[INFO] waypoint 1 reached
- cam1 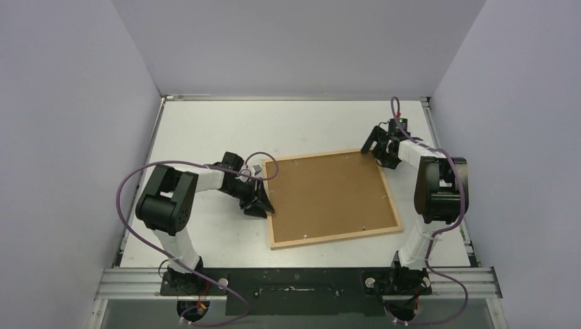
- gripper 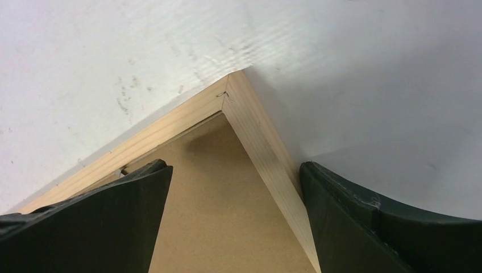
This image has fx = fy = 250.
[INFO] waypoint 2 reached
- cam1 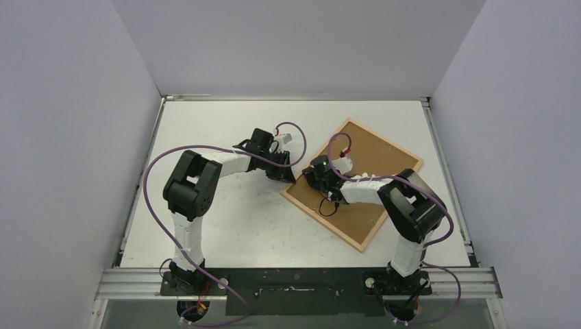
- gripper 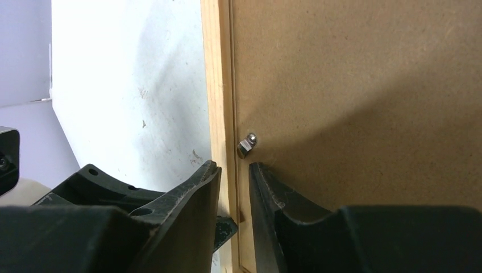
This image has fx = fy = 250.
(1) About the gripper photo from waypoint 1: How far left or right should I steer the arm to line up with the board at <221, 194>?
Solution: Left: 0.9 cm
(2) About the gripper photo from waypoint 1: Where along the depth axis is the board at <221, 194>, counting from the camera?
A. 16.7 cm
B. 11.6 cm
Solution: A
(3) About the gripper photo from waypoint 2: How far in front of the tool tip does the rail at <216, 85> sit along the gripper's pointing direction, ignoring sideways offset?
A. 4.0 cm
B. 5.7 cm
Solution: A
